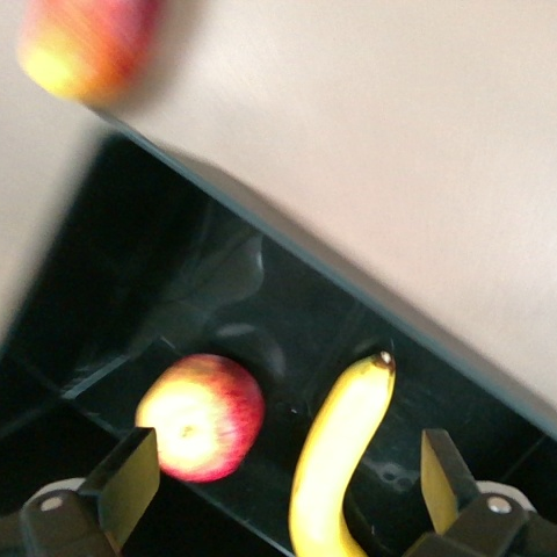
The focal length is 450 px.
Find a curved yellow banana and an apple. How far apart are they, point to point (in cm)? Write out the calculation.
Curved yellow banana: pixel (338, 465), depth: about 27.5 cm
Apple: pixel (201, 417), depth: about 25.8 cm
Offset in the image plane: about 8.7 cm
Depth offset = 27.5 - 25.8 = 1.7 cm
Distance = sqrt(offset in the image plane^2 + depth offset^2) = sqrt(8.7^2 + 1.7^2) = 8.9 cm
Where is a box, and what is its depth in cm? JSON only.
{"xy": [175, 267], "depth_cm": 31.0}
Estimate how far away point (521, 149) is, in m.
0.261
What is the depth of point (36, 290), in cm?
24.4
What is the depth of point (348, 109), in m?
0.272
